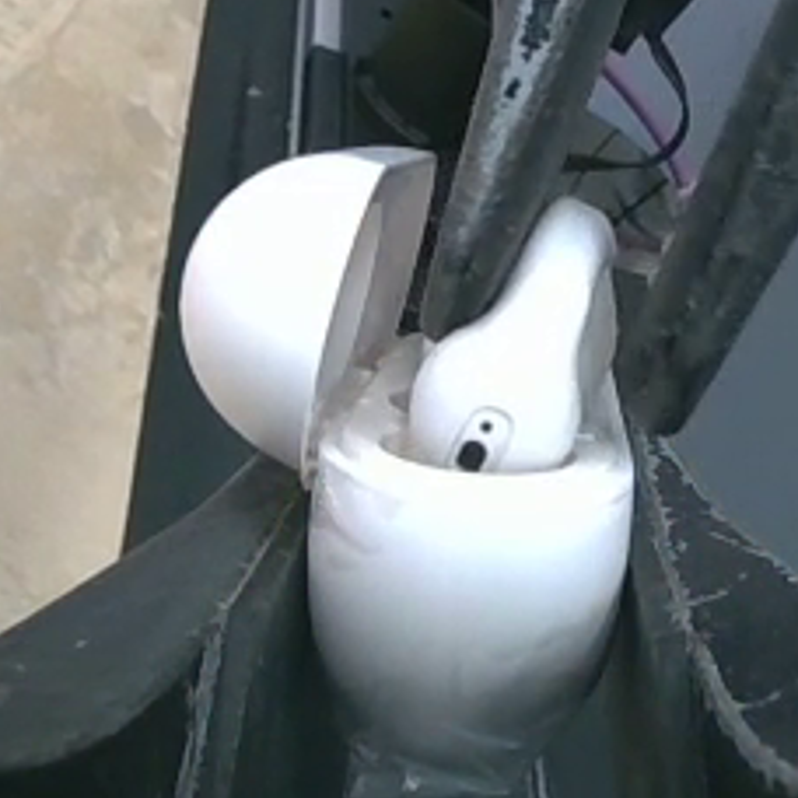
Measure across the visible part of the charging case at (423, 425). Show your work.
Actual span ~ 4.7 cm
Edges: (306, 159), (555, 723)
Apparent span = sqrt((555 - 306)**2 + (723 - 159)**2) = 617 px
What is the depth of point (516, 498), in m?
0.096
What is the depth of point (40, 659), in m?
0.079
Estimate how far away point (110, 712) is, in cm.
6.8
